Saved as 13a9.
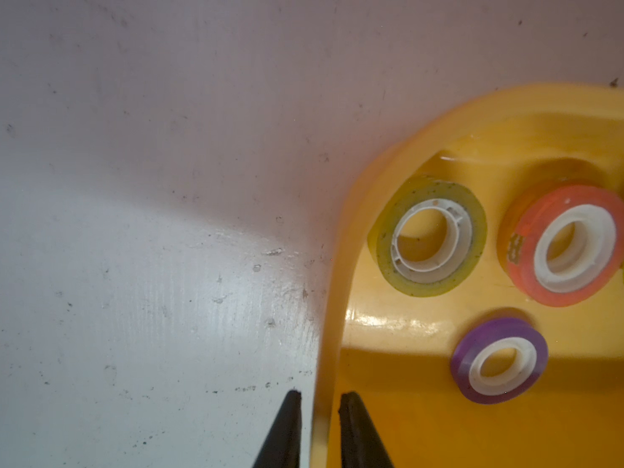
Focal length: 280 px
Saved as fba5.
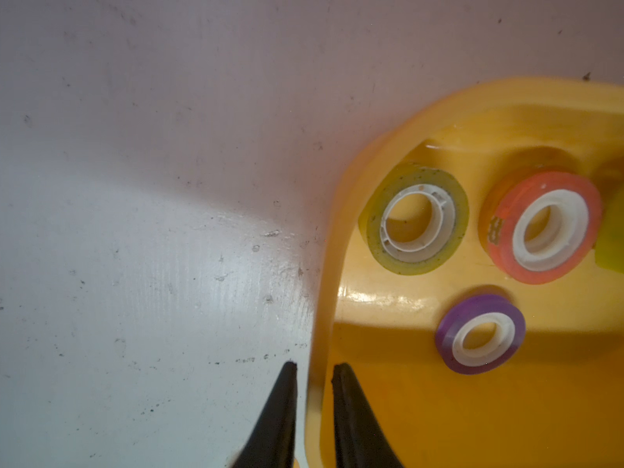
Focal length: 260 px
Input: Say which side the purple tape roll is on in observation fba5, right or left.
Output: Right
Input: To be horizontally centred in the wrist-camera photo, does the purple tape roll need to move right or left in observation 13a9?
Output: Left
